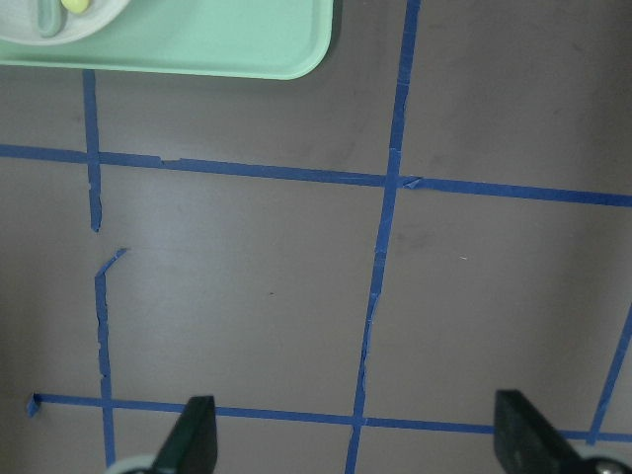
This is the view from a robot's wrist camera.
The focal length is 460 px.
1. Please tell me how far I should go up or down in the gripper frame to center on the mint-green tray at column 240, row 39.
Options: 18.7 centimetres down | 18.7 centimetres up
18.7 centimetres up
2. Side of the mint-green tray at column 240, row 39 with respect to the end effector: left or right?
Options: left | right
left
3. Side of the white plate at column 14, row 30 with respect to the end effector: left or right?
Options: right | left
left
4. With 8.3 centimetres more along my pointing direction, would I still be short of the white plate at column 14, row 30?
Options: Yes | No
Yes
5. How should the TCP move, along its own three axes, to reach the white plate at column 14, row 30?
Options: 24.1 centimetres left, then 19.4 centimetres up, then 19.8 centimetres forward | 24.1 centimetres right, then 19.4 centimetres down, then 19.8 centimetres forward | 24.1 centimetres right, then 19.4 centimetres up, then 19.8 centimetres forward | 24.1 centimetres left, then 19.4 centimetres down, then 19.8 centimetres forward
24.1 centimetres left, then 19.4 centimetres up, then 19.8 centimetres forward
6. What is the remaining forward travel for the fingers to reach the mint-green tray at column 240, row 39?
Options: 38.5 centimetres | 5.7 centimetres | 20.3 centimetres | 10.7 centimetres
20.3 centimetres
